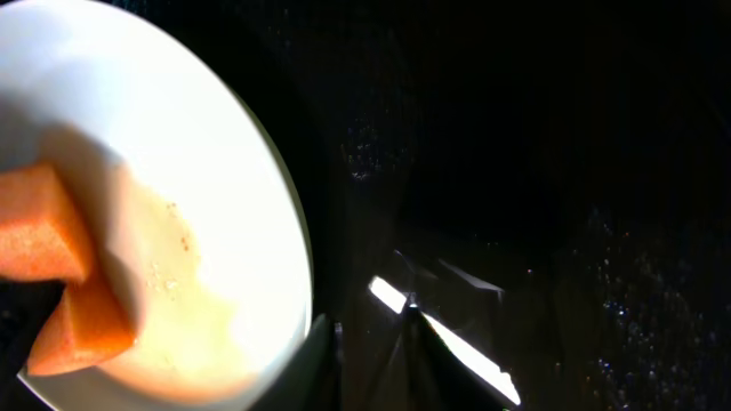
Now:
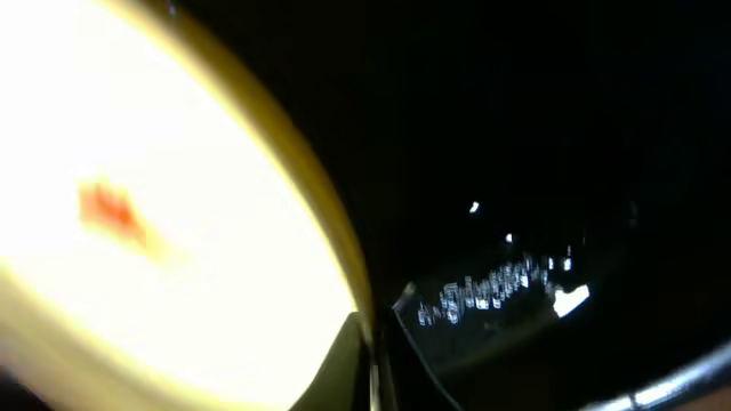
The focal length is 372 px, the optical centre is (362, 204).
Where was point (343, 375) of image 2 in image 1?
on the gripper
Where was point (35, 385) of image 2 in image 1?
out of view
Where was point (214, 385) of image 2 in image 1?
out of view
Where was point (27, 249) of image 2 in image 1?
out of view
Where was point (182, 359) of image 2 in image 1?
out of view
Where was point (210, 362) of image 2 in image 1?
out of view
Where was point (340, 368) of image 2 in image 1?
on the gripper
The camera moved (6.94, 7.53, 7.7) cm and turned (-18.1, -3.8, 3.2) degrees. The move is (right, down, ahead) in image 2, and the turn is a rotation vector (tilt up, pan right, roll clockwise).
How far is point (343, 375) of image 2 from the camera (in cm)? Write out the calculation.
In image 1: it moves with the camera, so can't triangulate
Estimated depth ≈ 6.3 cm
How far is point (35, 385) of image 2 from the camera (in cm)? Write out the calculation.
In image 1: out of view, so can't triangulate
Estimated depth ≈ 17.8 cm
